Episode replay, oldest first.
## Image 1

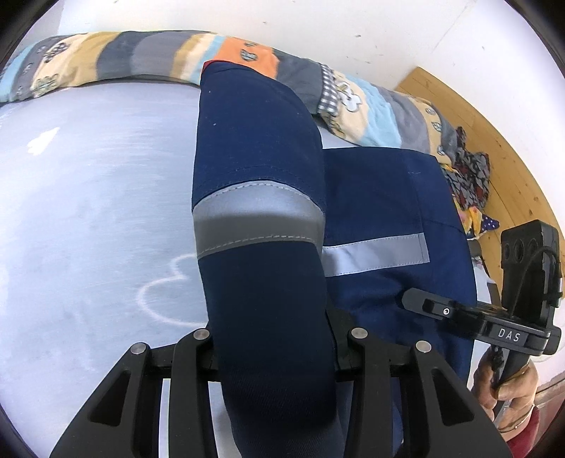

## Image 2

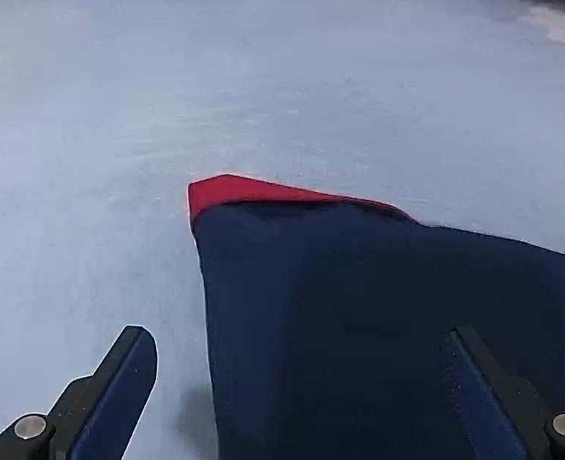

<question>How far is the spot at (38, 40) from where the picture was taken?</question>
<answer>Depth: 32 cm.</answer>
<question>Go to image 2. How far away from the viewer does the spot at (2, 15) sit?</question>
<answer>Somewhere near 35 cm.</answer>
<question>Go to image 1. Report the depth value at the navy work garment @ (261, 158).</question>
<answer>Estimated at 10 cm.</answer>
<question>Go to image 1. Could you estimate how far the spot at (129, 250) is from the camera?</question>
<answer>It's roughly 19 cm from the lens.</answer>
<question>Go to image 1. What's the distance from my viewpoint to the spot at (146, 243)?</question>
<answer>I'd say 20 cm.</answer>
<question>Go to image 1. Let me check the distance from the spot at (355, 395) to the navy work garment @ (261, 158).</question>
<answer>Around 11 cm, point to point.</answer>
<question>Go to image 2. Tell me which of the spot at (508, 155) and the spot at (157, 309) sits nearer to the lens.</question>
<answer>That would be the spot at (157, 309).</answer>
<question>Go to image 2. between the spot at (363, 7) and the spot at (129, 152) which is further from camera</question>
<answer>The farther one is the spot at (363, 7).</answer>
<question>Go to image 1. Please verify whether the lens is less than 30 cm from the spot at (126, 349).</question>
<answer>yes</answer>
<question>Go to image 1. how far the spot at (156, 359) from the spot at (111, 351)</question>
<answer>Just about 14 cm.</answer>
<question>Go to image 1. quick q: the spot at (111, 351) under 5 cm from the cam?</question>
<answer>no</answer>
